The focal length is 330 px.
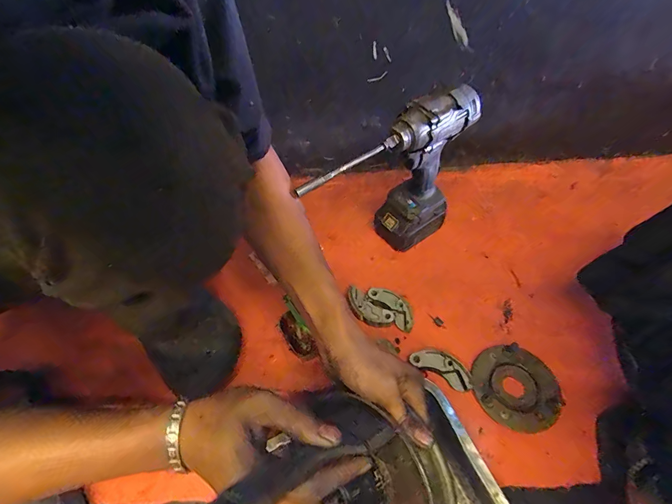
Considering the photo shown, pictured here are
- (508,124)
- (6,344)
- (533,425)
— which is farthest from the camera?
(508,124)

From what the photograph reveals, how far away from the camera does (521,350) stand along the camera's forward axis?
467 millimetres

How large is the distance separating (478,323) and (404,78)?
16.47 inches

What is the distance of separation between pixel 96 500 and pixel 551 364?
598 millimetres

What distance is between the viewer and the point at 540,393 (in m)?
0.432

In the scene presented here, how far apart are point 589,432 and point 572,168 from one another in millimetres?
520

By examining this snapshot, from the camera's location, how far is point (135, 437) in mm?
250

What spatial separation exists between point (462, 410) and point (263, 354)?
11.32 inches

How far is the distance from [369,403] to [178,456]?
15.0cm

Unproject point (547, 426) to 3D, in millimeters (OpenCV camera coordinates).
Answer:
(261, 216, 409)

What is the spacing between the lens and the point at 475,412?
0.427 metres

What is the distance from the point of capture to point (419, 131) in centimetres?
41.6

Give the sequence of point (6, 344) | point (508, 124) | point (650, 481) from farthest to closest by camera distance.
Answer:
point (508, 124) > point (6, 344) > point (650, 481)

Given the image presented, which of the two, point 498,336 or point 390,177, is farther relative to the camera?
point 390,177

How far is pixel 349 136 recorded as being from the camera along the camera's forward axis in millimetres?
633

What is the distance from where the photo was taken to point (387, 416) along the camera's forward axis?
27.4 cm

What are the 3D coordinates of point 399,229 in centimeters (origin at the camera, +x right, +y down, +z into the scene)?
(10.7, -3.7, 55.9)

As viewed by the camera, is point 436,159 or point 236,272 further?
point 236,272

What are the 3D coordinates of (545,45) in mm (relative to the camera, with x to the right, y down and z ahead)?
(329, -325, 520)

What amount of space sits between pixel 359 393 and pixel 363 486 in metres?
0.082

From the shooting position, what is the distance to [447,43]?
1.653 ft

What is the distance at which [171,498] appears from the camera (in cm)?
39.4

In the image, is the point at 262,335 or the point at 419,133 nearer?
the point at 419,133
